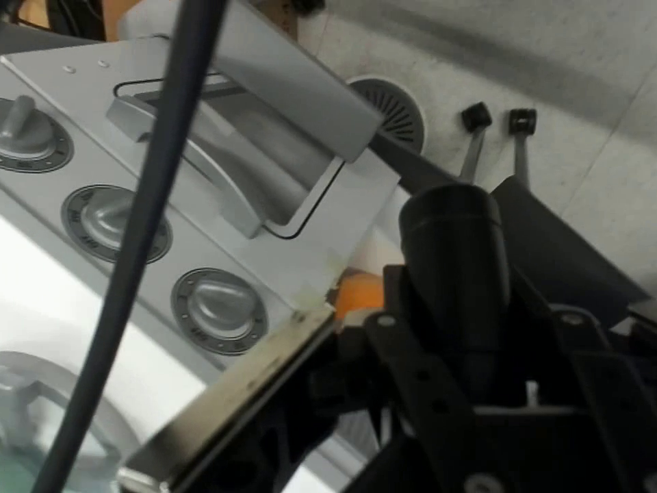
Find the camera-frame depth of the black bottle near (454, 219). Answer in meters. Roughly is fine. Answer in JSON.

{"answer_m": 0.14}

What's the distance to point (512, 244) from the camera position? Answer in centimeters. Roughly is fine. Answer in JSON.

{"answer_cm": 61}

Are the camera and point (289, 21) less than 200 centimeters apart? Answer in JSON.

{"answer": true}

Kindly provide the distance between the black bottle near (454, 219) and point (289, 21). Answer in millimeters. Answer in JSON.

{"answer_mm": 961}

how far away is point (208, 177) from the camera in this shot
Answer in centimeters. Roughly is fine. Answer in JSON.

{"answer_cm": 35}

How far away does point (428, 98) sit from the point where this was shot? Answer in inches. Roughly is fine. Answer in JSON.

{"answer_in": 41}

